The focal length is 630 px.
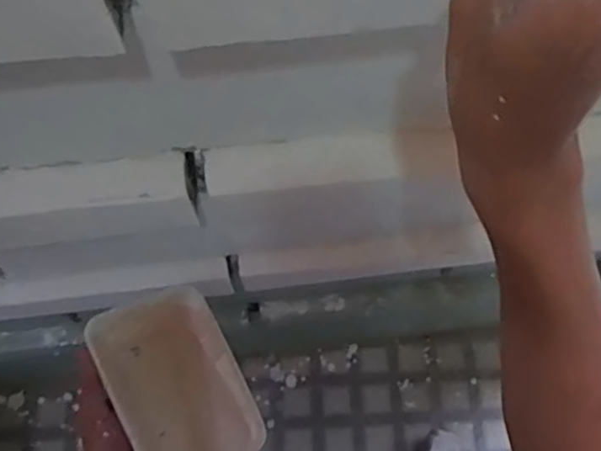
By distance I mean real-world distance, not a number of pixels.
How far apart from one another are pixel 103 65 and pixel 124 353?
0.258 meters

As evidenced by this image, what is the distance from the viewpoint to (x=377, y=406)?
1538 millimetres

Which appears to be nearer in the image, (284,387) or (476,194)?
(476,194)

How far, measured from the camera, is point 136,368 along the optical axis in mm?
577

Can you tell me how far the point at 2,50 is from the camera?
35.2 centimetres

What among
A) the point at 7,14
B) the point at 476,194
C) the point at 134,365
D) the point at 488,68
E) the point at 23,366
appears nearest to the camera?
the point at 488,68

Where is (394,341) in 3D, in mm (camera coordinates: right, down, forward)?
(239, 295, 1577)

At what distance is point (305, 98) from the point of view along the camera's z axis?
0.550 meters

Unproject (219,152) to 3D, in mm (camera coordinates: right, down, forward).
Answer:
(-72, -65, 561)

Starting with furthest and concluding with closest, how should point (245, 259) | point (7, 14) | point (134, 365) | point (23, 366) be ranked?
1. point (23, 366)
2. point (245, 259)
3. point (134, 365)
4. point (7, 14)

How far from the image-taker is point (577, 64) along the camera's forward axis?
0.214 metres

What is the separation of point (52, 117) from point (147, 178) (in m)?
0.090

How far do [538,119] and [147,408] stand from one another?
1.488ft

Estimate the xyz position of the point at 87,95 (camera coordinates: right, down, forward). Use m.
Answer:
(-0.168, -0.103, 0.504)

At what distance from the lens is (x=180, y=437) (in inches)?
22.37

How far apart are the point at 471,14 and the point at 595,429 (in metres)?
0.230

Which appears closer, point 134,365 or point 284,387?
point 134,365

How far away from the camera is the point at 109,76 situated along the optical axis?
48.8 cm

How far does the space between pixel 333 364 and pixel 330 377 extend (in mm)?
33

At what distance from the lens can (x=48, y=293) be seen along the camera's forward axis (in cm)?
76.8

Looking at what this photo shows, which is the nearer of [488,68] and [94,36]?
[488,68]

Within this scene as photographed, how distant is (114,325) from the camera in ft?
1.886

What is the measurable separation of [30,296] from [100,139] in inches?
12.43
